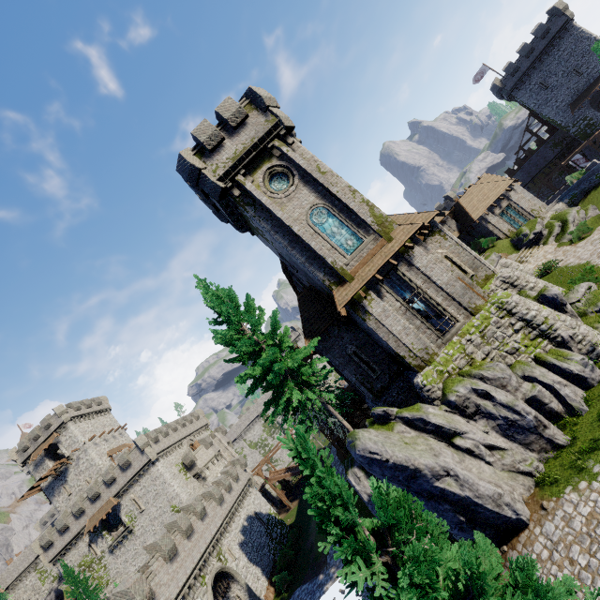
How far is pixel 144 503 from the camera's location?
139 feet

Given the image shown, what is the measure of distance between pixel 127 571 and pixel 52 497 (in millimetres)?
19136

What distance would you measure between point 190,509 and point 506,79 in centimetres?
7496

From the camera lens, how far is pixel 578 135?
4753 centimetres

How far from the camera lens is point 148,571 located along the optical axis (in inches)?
875

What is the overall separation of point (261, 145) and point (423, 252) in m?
12.3

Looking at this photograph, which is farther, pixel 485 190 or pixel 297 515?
pixel 297 515

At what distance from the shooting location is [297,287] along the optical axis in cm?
3156

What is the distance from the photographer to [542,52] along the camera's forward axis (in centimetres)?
4600

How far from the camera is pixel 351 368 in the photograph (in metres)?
19.9

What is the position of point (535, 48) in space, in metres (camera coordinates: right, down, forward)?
(36.28, -38.73, 46.16)

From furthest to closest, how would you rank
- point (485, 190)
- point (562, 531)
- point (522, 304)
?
point (485, 190)
point (522, 304)
point (562, 531)

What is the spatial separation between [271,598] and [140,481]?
24.5 m

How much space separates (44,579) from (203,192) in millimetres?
77784

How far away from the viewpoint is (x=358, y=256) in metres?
18.1

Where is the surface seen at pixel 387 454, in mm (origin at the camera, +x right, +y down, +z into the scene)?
(4047, 7121, 13852)

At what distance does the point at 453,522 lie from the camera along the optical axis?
12.9 meters

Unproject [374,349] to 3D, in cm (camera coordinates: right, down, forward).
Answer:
(496, 328, 1998)

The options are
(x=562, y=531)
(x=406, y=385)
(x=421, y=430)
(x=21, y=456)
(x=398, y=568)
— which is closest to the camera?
(x=398, y=568)

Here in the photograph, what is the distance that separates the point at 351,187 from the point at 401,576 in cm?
1837

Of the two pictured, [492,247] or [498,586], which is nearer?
[498,586]

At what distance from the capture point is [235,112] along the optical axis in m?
19.4

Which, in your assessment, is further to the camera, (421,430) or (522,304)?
(522,304)
